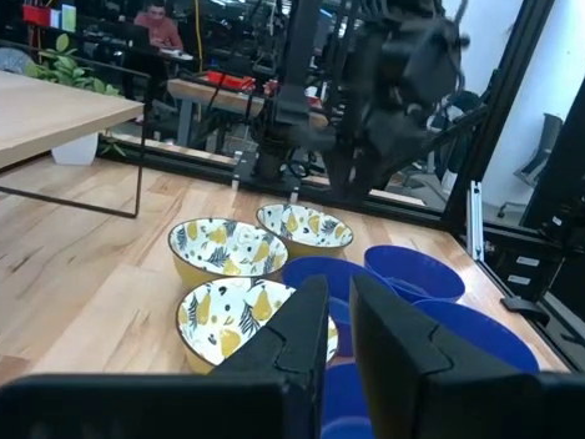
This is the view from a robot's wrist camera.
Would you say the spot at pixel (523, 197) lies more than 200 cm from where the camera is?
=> Yes
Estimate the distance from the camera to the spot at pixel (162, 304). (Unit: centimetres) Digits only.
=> 39.4
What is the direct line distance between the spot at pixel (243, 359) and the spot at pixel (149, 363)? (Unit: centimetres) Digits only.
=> 29.7
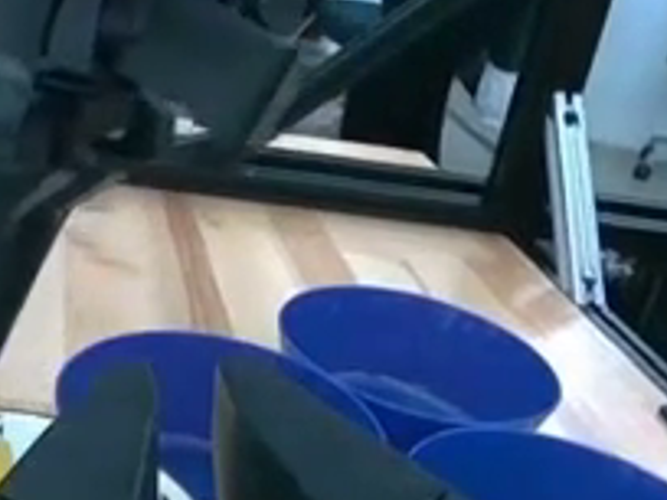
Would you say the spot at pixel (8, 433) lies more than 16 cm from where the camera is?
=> Yes
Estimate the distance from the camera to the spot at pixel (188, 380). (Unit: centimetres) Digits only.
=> 45.1
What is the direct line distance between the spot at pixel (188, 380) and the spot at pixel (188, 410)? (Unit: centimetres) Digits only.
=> 1.3
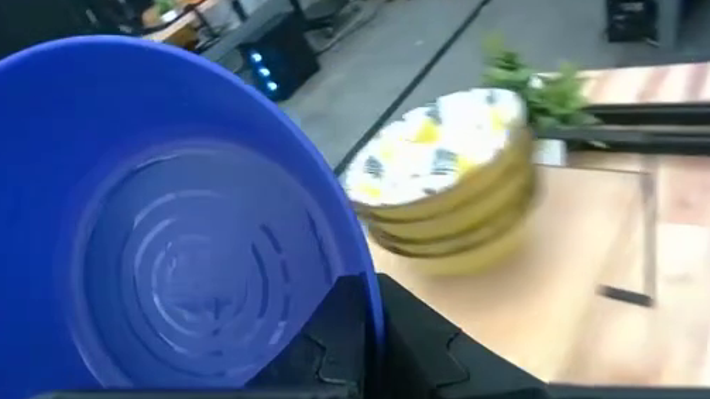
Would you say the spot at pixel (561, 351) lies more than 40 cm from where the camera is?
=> No
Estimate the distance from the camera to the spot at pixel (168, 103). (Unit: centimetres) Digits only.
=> 12.0
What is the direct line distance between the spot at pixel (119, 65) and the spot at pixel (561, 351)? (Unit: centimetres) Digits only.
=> 26.4
